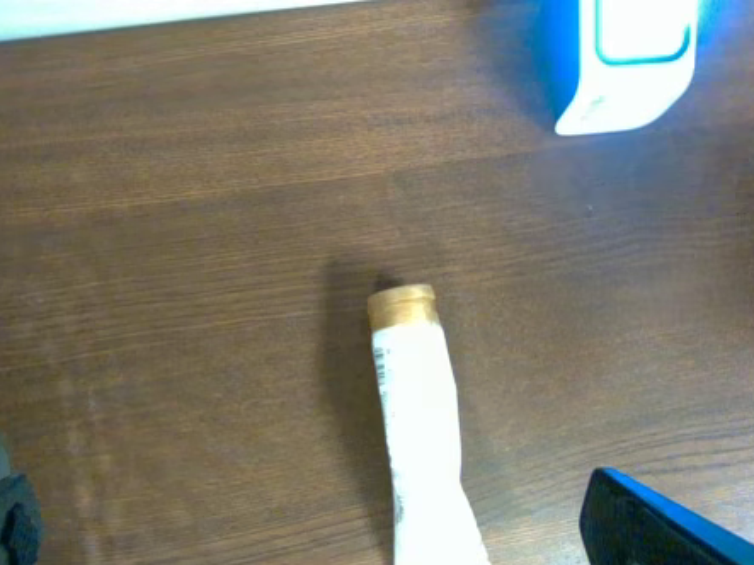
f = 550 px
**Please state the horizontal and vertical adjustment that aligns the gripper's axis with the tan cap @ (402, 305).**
right: 60 mm, down: 95 mm

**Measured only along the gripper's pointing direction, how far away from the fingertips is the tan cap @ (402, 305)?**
~274 mm

